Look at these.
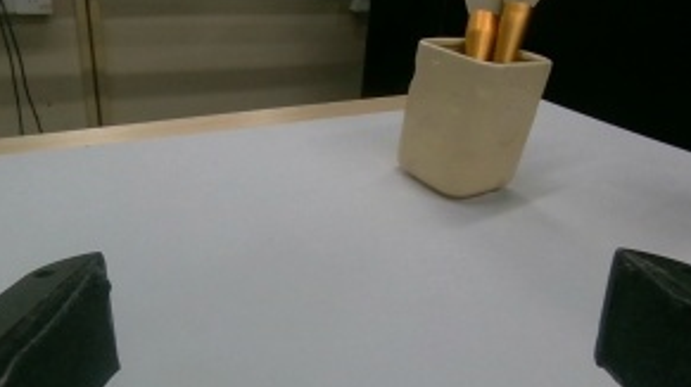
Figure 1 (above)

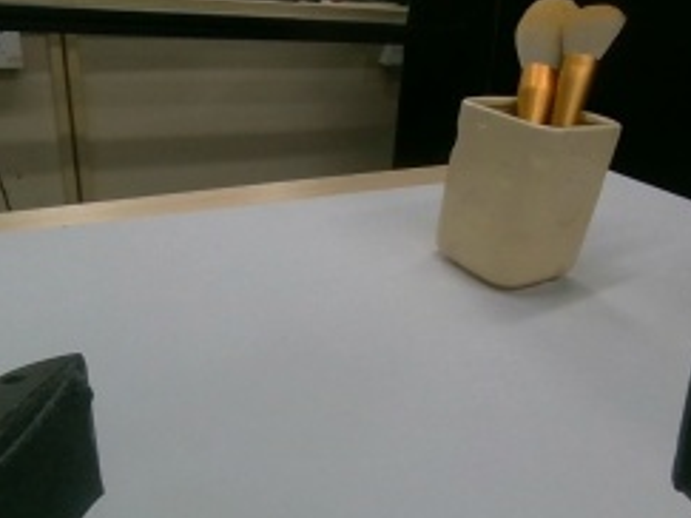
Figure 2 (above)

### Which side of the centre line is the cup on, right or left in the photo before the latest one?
Right.

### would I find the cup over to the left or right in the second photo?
Right.

